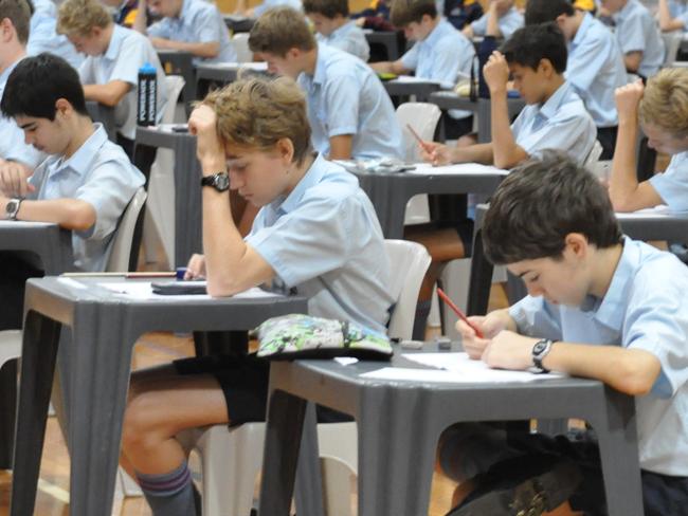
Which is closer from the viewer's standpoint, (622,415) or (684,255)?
(622,415)

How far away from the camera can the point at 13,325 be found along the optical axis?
6540 mm

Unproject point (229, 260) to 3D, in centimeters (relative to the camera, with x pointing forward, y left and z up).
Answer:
(517, 21, 0)

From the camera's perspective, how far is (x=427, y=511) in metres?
3.91

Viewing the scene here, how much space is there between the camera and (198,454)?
5.37 metres

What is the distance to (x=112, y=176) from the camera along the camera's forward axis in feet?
22.0

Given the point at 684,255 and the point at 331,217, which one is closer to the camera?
the point at 331,217

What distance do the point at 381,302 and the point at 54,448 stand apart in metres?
2.27

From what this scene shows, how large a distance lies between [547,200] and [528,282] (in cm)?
16

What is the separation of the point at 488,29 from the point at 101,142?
10.7m

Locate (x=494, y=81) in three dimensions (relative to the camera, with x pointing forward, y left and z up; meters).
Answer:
(9.09, -0.48, 0.56)

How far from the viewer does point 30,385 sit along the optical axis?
5.56 meters

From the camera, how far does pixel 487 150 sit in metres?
9.28

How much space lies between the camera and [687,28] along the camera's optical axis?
18437 millimetres

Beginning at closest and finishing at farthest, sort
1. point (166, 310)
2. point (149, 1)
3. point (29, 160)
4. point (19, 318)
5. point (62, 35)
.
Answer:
point (166, 310)
point (19, 318)
point (29, 160)
point (62, 35)
point (149, 1)

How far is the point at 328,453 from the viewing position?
518 cm

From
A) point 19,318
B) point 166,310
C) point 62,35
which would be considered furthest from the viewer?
point 62,35

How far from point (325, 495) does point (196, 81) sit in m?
9.58

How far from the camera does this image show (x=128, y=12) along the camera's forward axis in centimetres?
1708

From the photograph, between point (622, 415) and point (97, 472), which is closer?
point (622, 415)

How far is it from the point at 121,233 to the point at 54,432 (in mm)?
1224

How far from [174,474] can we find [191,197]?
4.38m

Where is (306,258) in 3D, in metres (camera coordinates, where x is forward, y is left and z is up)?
(5.25, 0.07, 0.00)
